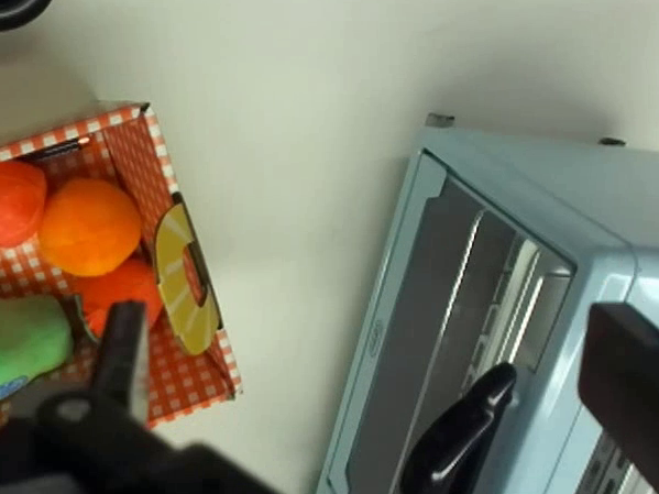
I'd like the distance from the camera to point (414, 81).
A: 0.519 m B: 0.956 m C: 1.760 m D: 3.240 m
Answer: A
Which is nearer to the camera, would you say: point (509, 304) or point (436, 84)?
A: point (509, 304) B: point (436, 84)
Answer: A
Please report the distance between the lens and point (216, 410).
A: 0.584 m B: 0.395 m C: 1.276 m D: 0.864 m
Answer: A
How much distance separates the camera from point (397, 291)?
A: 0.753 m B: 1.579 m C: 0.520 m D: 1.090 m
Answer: C
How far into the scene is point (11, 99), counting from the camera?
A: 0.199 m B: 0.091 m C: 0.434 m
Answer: C
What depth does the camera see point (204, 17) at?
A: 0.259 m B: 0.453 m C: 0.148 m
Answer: B
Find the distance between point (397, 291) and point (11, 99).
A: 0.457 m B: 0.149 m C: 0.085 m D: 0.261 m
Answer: D
